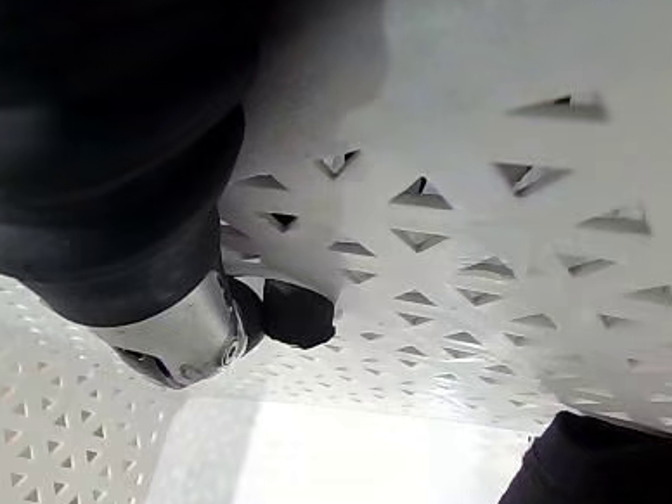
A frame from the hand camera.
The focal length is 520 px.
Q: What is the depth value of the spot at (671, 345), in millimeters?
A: The depth is 91 mm.
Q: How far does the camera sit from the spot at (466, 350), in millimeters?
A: Somewhere near 123 mm.
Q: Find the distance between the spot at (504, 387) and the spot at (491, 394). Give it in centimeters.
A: Just about 0.9 cm.
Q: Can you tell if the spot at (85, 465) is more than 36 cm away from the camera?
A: nope
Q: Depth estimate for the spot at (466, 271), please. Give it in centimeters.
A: About 8.7 cm from the camera.
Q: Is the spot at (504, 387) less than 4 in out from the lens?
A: nope
